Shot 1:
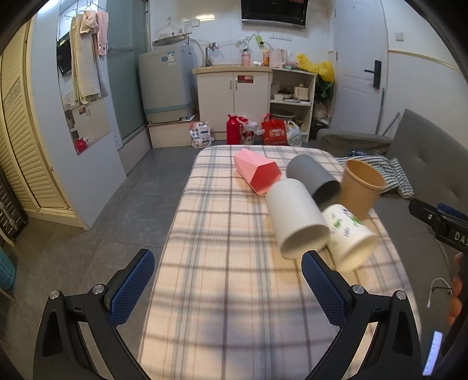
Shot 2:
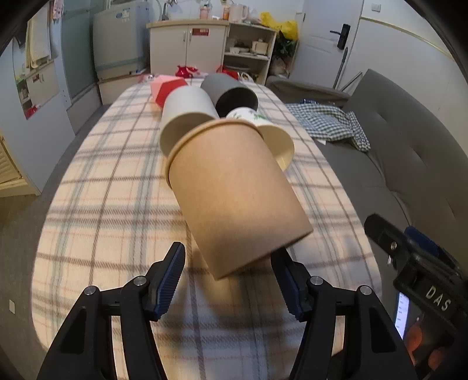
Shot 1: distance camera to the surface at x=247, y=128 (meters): 1.513
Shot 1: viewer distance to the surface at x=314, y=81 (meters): 1.409
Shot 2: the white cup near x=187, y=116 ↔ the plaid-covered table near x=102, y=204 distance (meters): 0.126
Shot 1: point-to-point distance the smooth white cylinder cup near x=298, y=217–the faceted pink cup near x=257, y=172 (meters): 0.129
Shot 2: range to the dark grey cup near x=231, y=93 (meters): 0.221
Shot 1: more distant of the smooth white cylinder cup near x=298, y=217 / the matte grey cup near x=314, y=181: matte grey cup
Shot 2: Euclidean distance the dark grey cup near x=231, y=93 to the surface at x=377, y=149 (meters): 0.869
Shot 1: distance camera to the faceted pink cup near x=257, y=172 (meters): 0.305
